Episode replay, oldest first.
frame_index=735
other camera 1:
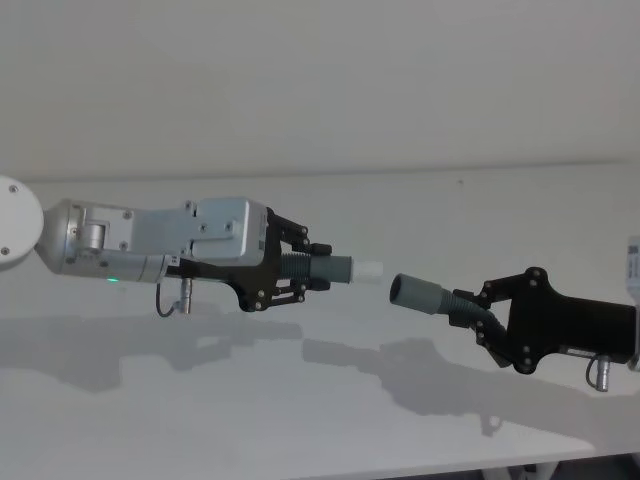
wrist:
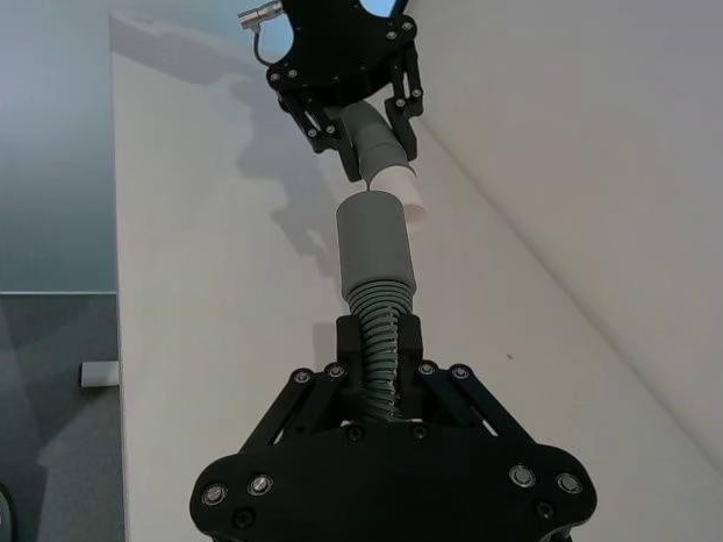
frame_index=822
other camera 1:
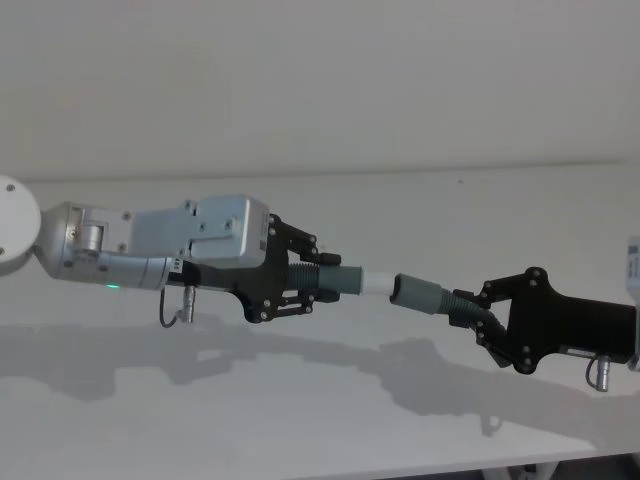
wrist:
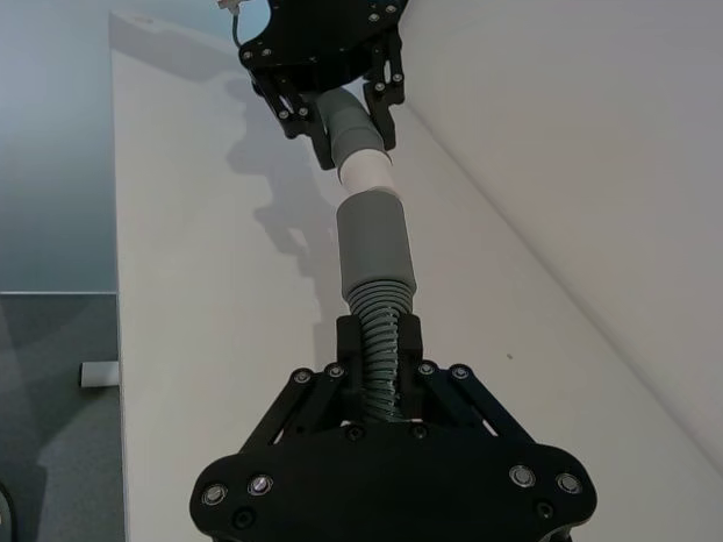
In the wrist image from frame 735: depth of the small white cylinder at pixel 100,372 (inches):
45.3
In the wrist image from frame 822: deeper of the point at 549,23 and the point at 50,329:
point at 50,329
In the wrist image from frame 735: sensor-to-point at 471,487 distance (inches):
4.1
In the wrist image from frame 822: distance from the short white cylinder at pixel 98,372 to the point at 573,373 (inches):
45.1
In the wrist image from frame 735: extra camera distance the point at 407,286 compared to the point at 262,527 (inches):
3.0
